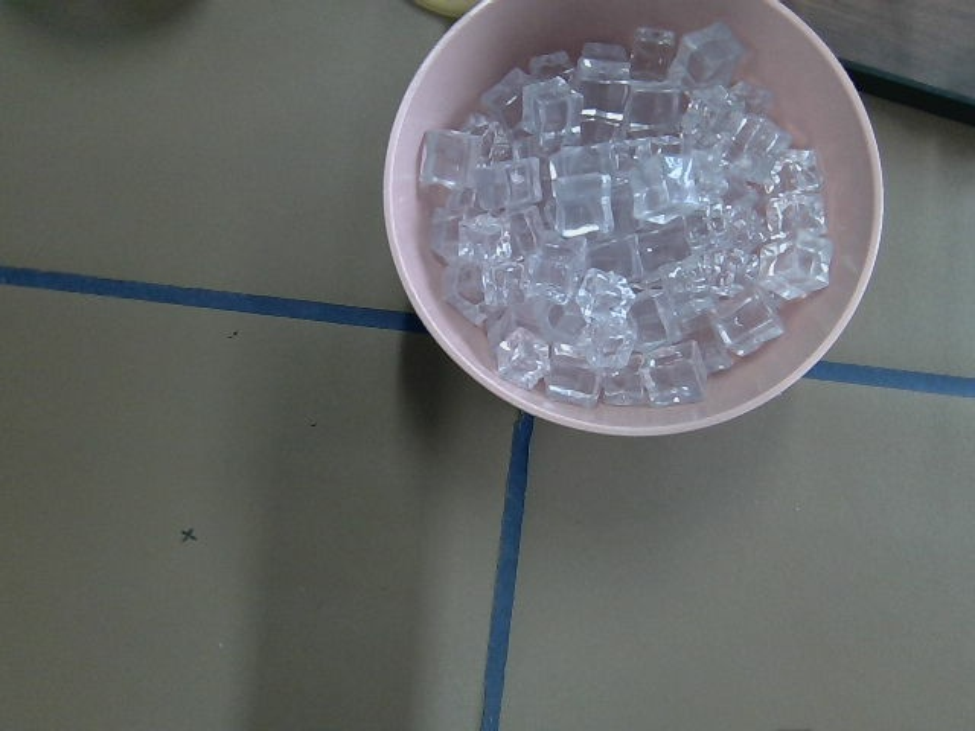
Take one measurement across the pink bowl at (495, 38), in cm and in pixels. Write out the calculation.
Physical size ≈ 20.4 cm
Opposite edges: (386, 217), (881, 217)
Size in the image = 881 - 386 = 495 px
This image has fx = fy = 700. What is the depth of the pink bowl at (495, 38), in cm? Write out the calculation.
Depth = focal length · physical size / size in the image = 700 · 20.4 / 495 = 28.8 cm
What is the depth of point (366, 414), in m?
0.371
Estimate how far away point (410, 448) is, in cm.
36.9
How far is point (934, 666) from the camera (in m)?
0.357
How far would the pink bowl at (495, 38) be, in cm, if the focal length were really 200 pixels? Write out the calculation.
Depth = focal length · physical size / size in the image = 200 · 20.4 / 495 = 8.2 cm
